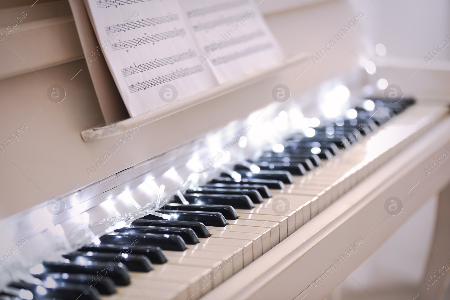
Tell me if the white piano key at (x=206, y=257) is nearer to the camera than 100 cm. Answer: Yes
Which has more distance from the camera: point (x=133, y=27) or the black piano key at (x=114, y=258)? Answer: Point (x=133, y=27) is the farther one.
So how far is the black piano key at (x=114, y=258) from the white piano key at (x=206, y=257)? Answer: Approximately 6.7 cm.
